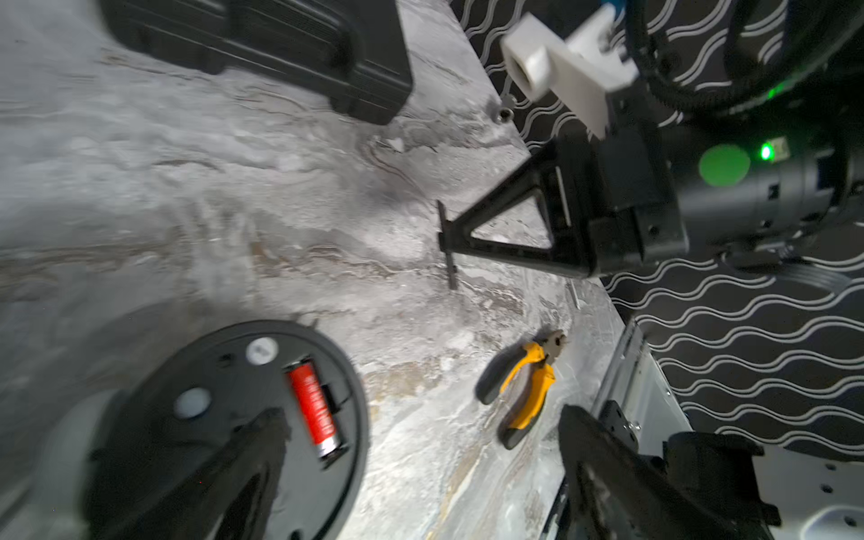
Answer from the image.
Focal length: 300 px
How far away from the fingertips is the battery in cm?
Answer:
10.0 centimeters
